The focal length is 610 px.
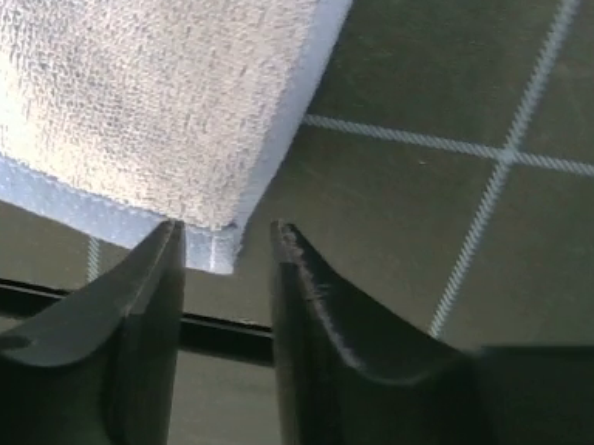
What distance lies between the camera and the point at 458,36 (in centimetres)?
14.0

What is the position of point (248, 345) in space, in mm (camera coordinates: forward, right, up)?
(195, -16, -39)

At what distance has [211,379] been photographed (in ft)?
0.661

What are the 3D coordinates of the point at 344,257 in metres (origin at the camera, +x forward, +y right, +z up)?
(0.175, 0.013, -0.010)

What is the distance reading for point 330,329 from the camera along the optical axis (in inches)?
3.41

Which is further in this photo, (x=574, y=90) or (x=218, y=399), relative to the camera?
(x=218, y=399)

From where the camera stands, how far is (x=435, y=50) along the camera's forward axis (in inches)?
5.59

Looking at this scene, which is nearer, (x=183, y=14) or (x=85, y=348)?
(x=85, y=348)

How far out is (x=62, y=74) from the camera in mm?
144

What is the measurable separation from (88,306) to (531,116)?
0.373 feet

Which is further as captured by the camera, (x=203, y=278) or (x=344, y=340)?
(x=203, y=278)

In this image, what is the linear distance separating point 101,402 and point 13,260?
0.127 m

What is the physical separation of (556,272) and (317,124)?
0.080 meters

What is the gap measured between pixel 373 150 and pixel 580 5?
56mm

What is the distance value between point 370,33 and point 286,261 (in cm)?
5.7

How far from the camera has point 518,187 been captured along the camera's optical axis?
6.37 inches

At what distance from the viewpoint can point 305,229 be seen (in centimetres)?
17.1

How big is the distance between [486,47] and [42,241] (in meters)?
0.133

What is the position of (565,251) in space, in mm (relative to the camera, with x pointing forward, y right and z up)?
(172, 72, -7)

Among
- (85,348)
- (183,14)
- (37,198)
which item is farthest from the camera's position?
(37,198)

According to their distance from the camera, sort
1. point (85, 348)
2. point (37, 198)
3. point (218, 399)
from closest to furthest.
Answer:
point (85, 348) < point (37, 198) < point (218, 399)

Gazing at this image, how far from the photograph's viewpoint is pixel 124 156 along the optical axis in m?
0.156

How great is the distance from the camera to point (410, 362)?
0.239 feet
